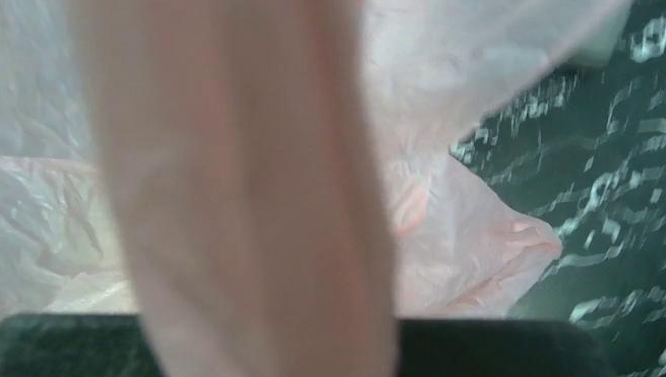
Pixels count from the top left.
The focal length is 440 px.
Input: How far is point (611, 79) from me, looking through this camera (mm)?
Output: It's about 430 mm away.
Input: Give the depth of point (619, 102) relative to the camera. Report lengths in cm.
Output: I'd say 42.6 cm.
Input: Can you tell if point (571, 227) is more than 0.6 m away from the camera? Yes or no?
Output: No.
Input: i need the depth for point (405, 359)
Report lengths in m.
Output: Approximately 0.034 m.
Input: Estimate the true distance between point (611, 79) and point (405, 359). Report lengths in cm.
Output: ~48.8 cm
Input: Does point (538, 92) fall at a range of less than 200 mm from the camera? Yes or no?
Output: No.
